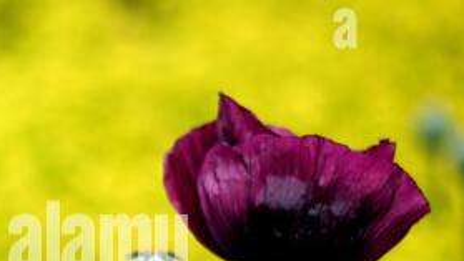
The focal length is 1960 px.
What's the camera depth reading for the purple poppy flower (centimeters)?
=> 79.6
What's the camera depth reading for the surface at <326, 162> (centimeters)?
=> 79.4
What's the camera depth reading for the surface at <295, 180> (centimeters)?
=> 79.6
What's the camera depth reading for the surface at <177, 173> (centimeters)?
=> 84.5
